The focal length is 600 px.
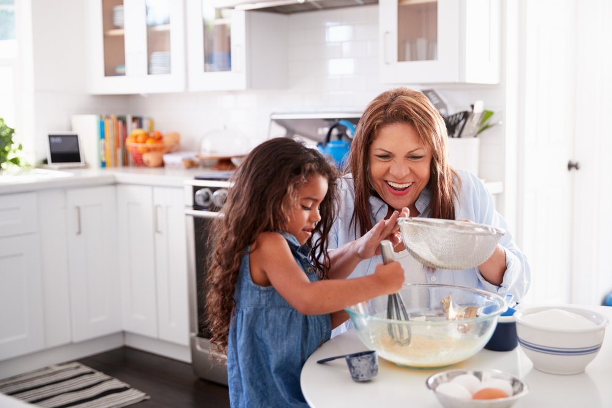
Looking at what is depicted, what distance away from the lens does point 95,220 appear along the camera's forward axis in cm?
319

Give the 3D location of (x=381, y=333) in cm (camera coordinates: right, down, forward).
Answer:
(13, 23, 105)

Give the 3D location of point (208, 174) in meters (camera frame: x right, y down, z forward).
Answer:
(-0.48, -0.15, 2.93)

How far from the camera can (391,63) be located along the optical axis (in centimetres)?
263

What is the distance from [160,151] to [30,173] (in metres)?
0.75

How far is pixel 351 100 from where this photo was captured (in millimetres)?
3125

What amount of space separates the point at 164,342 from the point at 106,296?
40cm

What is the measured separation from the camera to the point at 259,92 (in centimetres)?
347

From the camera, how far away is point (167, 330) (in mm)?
3129

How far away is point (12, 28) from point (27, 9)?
0.64ft

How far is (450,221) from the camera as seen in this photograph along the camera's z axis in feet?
3.60

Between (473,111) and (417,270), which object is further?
(473,111)

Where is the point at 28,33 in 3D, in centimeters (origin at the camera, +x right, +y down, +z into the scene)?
(-168, -103, 361)

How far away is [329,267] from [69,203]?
2110mm

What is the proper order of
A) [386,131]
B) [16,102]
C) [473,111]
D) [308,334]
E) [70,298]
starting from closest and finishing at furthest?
[308,334]
[386,131]
[473,111]
[70,298]
[16,102]

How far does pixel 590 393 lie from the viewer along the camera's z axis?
3.12 feet

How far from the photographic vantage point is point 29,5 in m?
3.57

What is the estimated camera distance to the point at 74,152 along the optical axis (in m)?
3.75

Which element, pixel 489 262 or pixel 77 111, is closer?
pixel 489 262

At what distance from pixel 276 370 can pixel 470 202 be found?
0.76 meters

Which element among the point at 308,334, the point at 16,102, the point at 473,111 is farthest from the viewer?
the point at 16,102

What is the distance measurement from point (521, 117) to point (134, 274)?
214cm

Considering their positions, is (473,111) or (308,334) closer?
(308,334)
